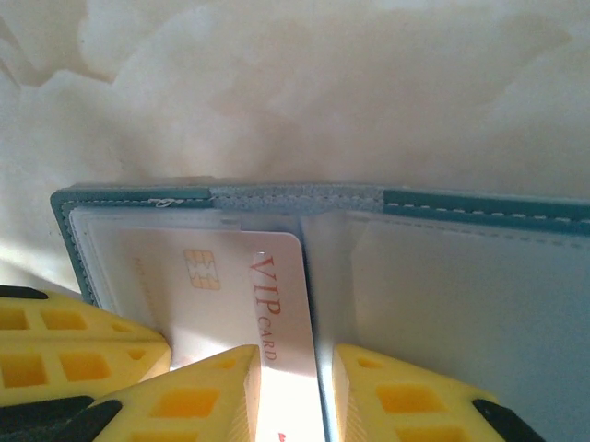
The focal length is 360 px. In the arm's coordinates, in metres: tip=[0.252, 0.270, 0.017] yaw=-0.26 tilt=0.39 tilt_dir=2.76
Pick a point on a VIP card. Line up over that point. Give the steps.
VIP card: pixel (230, 295)
Spot straight below the gripper: (297, 361)
Error right in the picture: about -0.018 m
Error up in the picture: about 0.017 m
Picture right, in the arm's axes = (cos(yaw), sin(yaw)) = (cos(-0.26), sin(-0.26)) = (0.966, -0.257)
Picture up, in the arm's axes = (-sin(yaw), cos(yaw)) = (0.257, 0.966)
Move = error right * picture right + error up * picture up = -0.018 * (0.966, -0.257) + 0.017 * (0.257, 0.966) = (-0.013, 0.021) m
Goal = tip + move = (0.252, 0.270) + (-0.013, 0.021) = (0.239, 0.291) m
Length of the move = sqrt((-0.013)^2 + 0.021^2) = 0.025 m
Lined up already (within 0.02 m)? 0.025 >= 0.02, so no
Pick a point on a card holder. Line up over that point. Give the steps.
Card holder: pixel (461, 268)
Spot straight below the gripper: (297, 361)
Error right in the picture: about 0.034 m
Error up in the picture: about 0.032 m
Picture right, in the arm's axes = (cos(yaw), sin(yaw)) = (cos(-0.26), sin(-0.26)) = (0.966, -0.257)
Picture up, in the arm's axes = (-sin(yaw), cos(yaw)) = (0.257, 0.966)
Move = error right * picture right + error up * picture up = 0.034 * (0.966, -0.257) + 0.032 * (0.257, 0.966) = (0.041, 0.022) m
Goal = tip + move = (0.252, 0.270) + (0.041, 0.022) = (0.293, 0.292) m
Length of the move = sqrt(0.041^2 + 0.022^2) = 0.047 m
Lined up already (within 0.02 m)? 0.047 >= 0.02, so no
